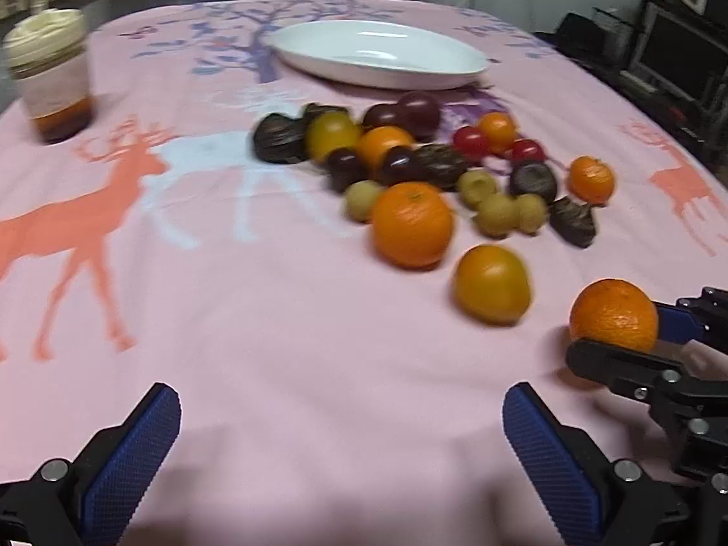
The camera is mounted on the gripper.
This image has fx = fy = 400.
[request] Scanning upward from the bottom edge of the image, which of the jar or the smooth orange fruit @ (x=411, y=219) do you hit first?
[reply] the smooth orange fruit
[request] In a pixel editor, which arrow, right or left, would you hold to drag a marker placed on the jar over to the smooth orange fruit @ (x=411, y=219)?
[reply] right
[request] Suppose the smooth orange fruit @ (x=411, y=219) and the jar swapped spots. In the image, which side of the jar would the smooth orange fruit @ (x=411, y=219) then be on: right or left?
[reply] left
